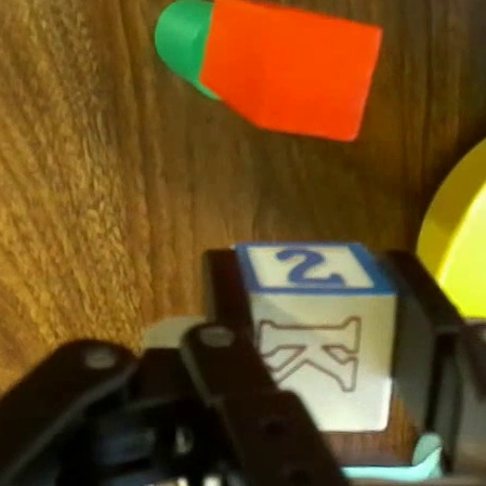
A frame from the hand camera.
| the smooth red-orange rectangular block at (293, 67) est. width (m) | 0.031 |
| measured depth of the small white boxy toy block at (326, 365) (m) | 0.155 |
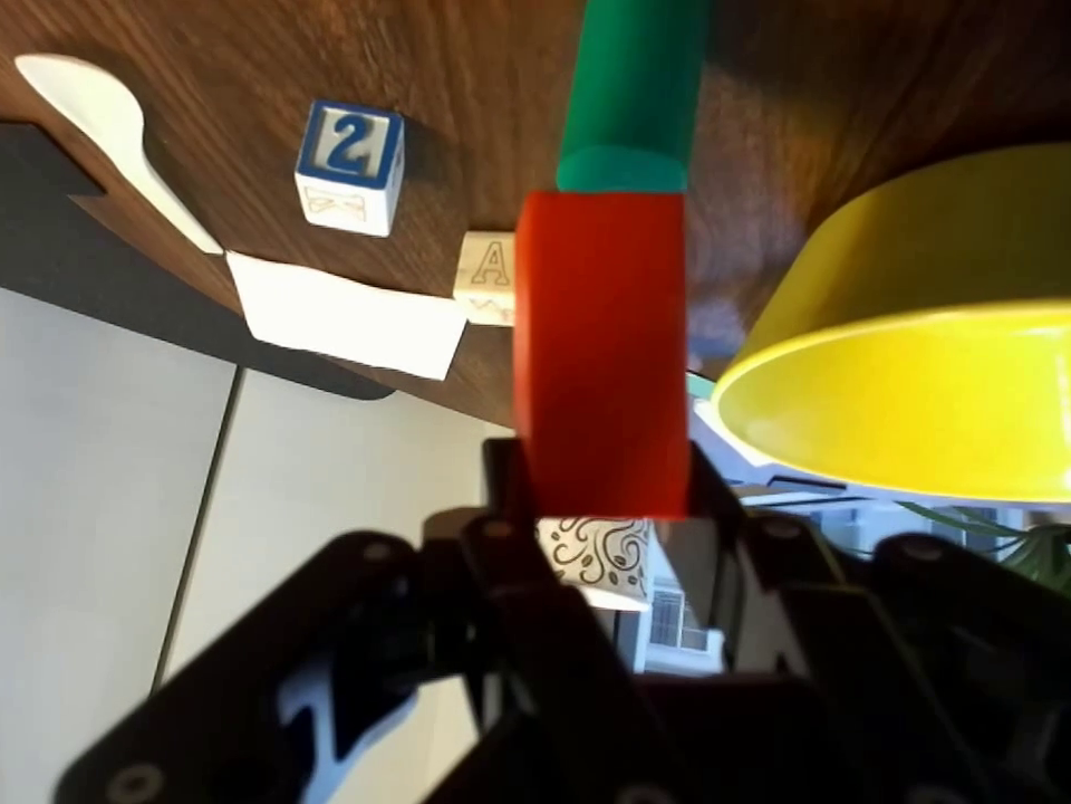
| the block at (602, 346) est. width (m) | 0.031 |
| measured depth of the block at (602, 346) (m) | 0.151 |
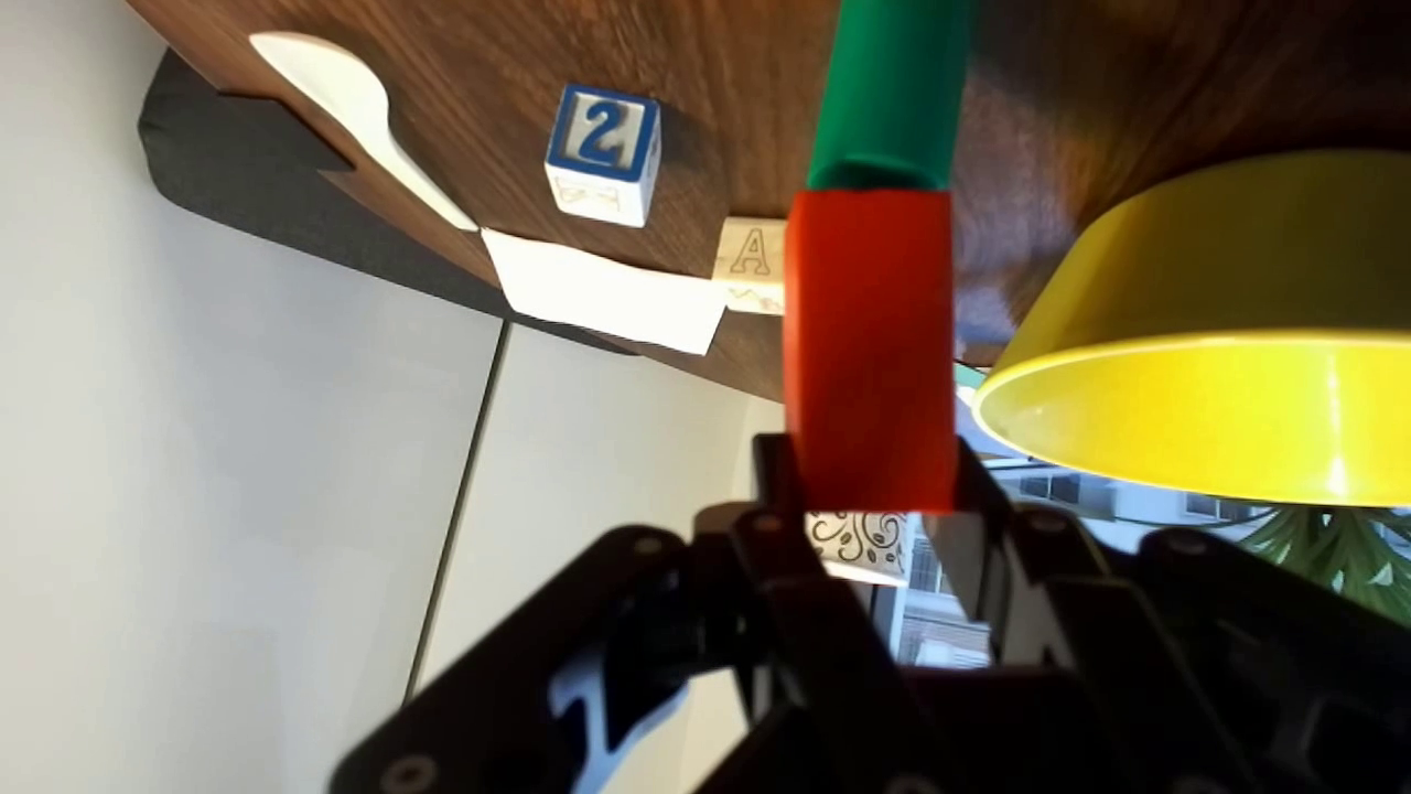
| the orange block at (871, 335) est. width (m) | 0.030 |
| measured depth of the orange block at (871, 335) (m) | 0.147 |
